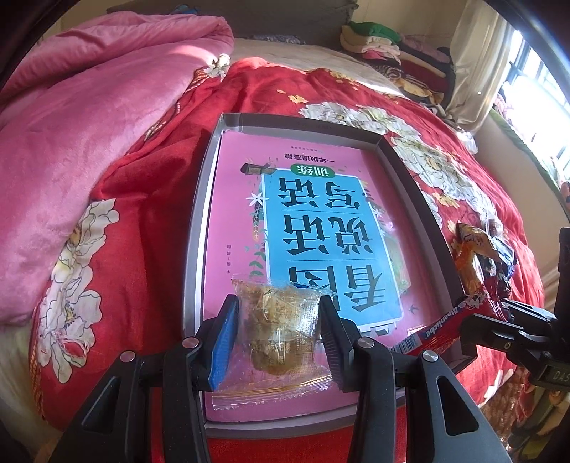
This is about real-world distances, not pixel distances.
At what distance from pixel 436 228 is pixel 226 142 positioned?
24.7 centimetres

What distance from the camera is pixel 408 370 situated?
2.47 inches

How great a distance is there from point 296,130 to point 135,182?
0.658 ft

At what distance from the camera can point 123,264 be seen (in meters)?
0.154

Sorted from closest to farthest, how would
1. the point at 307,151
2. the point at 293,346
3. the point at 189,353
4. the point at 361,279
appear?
the point at 189,353, the point at 293,346, the point at 361,279, the point at 307,151

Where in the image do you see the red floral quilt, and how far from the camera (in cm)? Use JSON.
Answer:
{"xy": [142, 199], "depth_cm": 19.2}

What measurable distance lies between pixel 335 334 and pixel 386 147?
0.271 meters

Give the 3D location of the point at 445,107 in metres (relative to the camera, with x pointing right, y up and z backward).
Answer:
(1.306, 1.085, -1.117)

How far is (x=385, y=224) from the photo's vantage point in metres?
0.210

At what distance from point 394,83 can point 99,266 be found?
1.797m

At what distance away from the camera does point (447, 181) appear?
11.19 inches

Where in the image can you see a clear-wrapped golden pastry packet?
(276, 327)

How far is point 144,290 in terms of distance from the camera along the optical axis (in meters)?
0.145

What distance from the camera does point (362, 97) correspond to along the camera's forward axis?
1.431 ft

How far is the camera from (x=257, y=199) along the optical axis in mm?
199

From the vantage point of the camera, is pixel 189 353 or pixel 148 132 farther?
pixel 148 132

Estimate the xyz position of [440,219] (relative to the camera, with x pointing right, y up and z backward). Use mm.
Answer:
(207, 31, -230)

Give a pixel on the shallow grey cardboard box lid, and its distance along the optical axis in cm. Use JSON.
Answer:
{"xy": [200, 228], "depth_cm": 15.6}

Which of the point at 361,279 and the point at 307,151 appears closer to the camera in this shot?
the point at 361,279

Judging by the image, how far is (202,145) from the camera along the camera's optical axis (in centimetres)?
20.9
